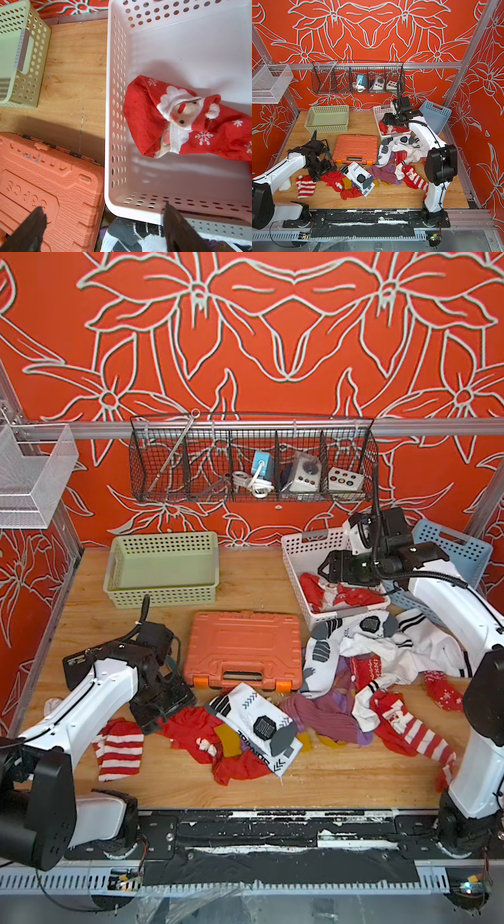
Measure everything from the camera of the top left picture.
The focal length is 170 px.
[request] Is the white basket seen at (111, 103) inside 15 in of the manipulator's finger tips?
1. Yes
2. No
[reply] 1.
